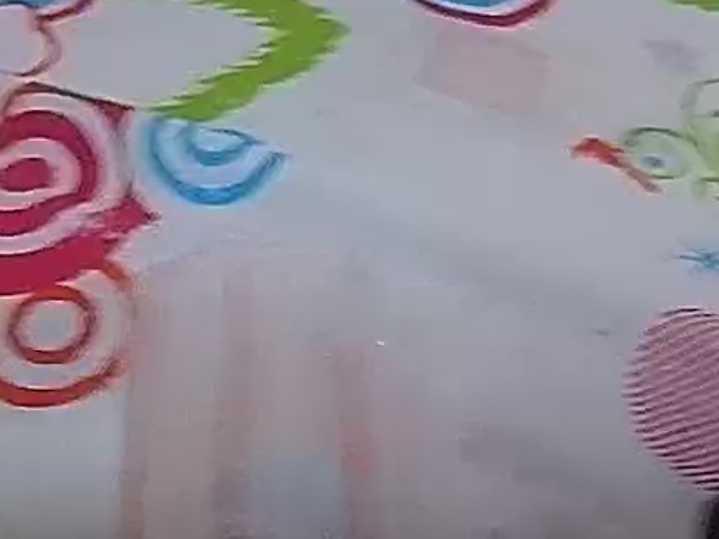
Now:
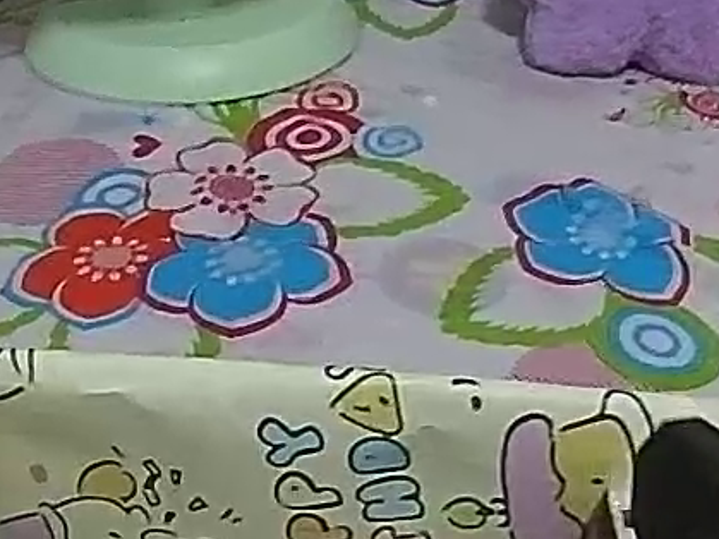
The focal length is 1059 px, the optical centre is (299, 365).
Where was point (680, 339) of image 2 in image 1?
out of view
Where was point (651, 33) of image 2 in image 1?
out of view
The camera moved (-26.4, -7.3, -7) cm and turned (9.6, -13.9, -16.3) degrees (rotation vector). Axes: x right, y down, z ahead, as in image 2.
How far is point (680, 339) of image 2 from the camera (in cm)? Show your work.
In image 1: out of view, so can't triangulate
Estimated depth: about 35.2 cm
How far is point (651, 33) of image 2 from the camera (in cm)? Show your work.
In image 1: out of view, so can't triangulate
Estimated depth: about 49.4 cm
